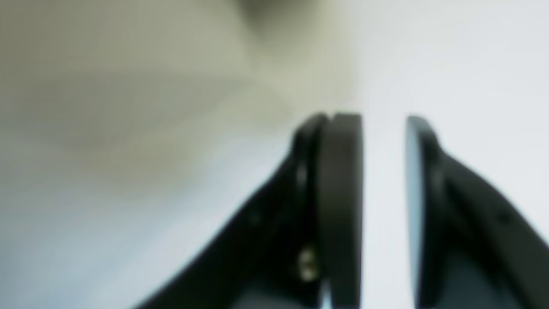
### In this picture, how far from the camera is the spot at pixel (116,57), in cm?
13.2 centimeters, roughly.

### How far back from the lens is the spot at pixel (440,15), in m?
Estimated at 0.142 meters.

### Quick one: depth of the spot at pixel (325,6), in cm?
Close to 13.6 centimeters.

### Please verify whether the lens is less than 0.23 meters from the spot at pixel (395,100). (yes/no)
Yes

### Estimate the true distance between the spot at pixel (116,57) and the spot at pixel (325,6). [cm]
Looks like 5.7 centimeters.

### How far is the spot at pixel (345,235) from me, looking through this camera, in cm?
It's roughly 9.0 centimeters from the lens.

